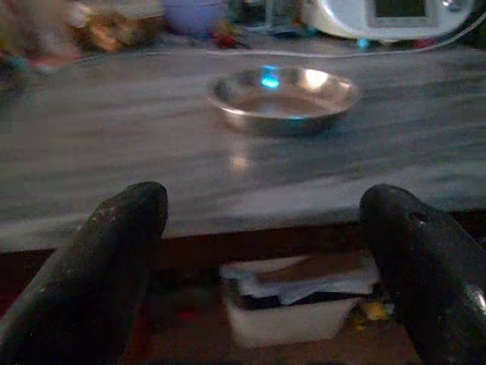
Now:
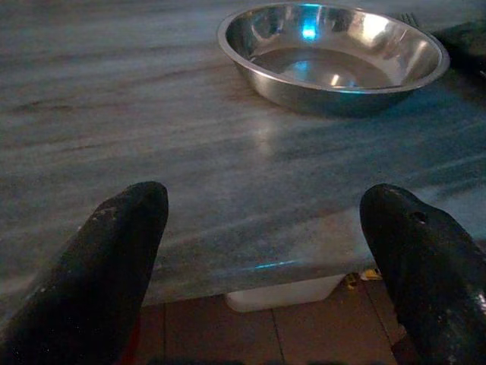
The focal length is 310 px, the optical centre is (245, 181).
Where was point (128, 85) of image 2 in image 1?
[145, 119]
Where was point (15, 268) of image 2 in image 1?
[72, 209]
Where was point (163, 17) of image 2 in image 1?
[175, 78]
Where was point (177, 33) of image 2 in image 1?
[183, 88]
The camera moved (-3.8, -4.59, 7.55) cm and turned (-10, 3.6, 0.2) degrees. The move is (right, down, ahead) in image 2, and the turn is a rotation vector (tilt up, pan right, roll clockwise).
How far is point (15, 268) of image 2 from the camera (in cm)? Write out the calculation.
Same point in image 1: (72, 209)
Lens distortion: small
With the camera's turn undone = (72, 209) rotated by (10, -3.6, -0.2) degrees = (46, 155)
Parallax in y = 155 - 268 = -113 px
Pixels from centre = 155 - 181 = -26 px
Depth = (focal length × move down - pixels from centre × move ahead) / parallax = (310 × (-4.59) - (-26) × 7.55) / (-113) = (-1422.9 - (-196.3)) / (-113) = -1226.6 / (-113) = 10.9 cm
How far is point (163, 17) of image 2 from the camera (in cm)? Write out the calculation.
Same point in image 1: (175, 78)
Lens distortion: small
With the camera's turn undone = (175, 78) rotated by (10, -3.6, -0.2) degrees = (147, 11)
Parallax in x = 147 - 163 = -16 px
Pixels from centre = 147 - 245 = -98 px
Depth = (focal length × move right - pixels from centre × move ahead) / parallax = (310 × (-3.8) - (-98) × 7.55) / (-16) = (-1178 - (-739.9)) / (-16) = -438.1 / (-16) = 27.4 cm
